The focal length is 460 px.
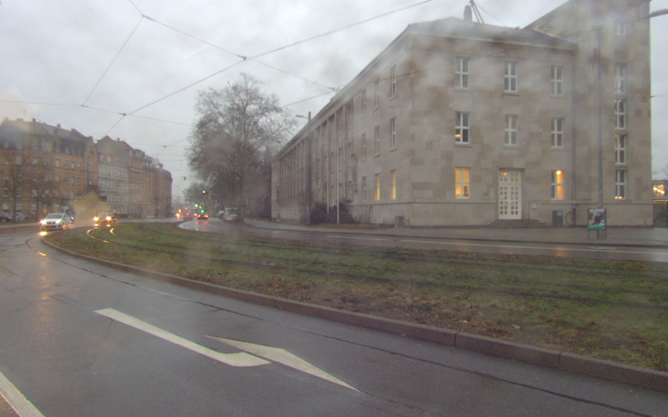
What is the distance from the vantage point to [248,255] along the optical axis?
15001 millimetres

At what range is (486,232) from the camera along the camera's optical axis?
26.0 m

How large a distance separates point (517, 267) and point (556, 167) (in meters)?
23.4

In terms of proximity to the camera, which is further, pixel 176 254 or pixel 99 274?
pixel 176 254

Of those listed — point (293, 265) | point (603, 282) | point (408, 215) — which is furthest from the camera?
point (408, 215)

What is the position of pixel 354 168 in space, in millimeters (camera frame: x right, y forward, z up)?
(1713, 40058, 3417)

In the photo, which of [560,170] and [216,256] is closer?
[216,256]

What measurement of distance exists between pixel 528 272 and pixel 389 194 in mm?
22360

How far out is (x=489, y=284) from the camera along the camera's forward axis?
330 inches

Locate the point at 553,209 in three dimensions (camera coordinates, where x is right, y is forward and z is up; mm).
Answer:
(14783, 31556, -68)

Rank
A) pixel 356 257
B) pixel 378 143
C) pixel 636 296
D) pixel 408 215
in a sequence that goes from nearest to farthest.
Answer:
pixel 636 296 < pixel 356 257 < pixel 408 215 < pixel 378 143

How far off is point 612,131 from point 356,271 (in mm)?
28157

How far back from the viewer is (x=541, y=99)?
103 ft

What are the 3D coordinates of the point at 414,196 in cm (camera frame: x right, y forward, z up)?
(505, 2916, 71)

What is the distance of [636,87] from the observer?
104 ft

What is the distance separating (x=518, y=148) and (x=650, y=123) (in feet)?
31.3

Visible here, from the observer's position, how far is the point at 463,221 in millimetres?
29901

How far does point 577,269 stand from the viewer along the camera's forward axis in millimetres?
10784

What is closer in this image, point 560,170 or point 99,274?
point 99,274

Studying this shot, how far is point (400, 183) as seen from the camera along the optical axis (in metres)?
30.7

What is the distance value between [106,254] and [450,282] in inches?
462

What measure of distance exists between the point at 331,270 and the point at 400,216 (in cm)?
2043

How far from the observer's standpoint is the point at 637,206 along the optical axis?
103 ft
